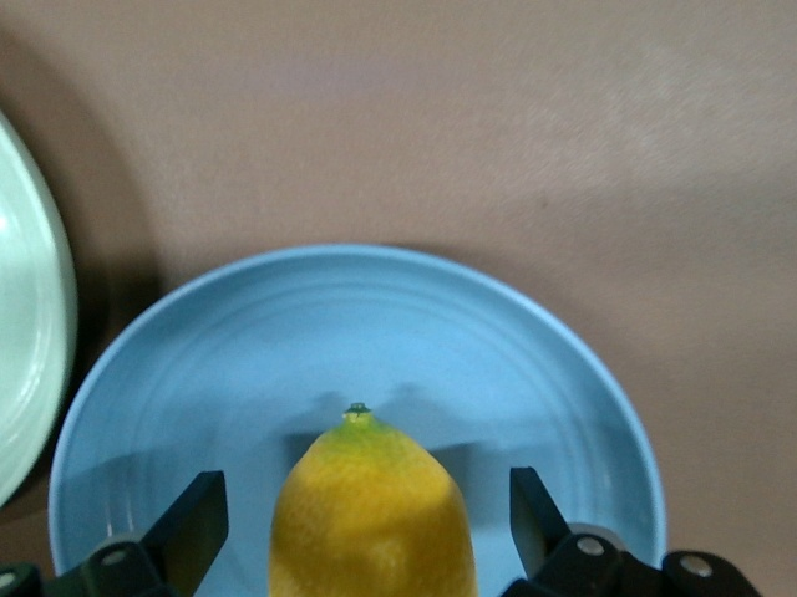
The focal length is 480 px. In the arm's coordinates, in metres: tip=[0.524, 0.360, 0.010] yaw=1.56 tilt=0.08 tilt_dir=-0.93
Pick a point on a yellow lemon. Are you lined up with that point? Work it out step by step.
Yellow lemon: pixel (371, 516)
Spot straight below the gripper: (369, 475)
Gap right in the image ≈ 0.006 m
Gap up in the image ≈ 0.012 m, after correcting for the viewing angle (in raw pixels, the point is below the landing spot)
Image right, in the arm's axes = (cos(yaw), sin(yaw)) = (cos(1.56), sin(1.56)) = (0.011, 1.000)
Image up, in the arm's axes = (-sin(yaw), cos(yaw)) = (-1.000, 0.011)
Move = gap right * image right + gap up * image up = 0.006 * (0.011, 1.000) + 0.012 * (-1.000, 0.011) = (-0.012, 0.006) m
Goal = tip + move = (0.524, 0.360) + (-0.012, 0.006) = (0.512, 0.366) m
Length of the move = sqrt((-0.012)^2 + 0.006^2) = 0.013 m
Lined up (within 0.02 m)? 0.013 < 0.02, so yes
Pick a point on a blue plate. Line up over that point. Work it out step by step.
Blue plate: pixel (249, 361)
Spot straight below the gripper: (369, 475)
Gap right in the image ≈ -0.039 m
Gap up in the image ≈ 0.040 m
Image right, in the arm's axes = (cos(yaw), sin(yaw)) = (cos(1.56), sin(1.56)) = (0.011, 1.000)
Image up, in the arm's axes = (-sin(yaw), cos(yaw)) = (-1.000, 0.011)
Move = gap right * image right + gap up * image up = -0.039 * (0.011, 1.000) + 0.040 * (-1.000, 0.011) = (-0.040, -0.039) m
Goal = tip + move = (0.524, 0.360) + (-0.040, -0.039) = (0.484, 0.321) m
Length of the move = sqrt((-0.040)^2 + (-0.039)^2) = 0.056 m
Lined up already (within 0.02 m)? 0.056 >= 0.02, so no
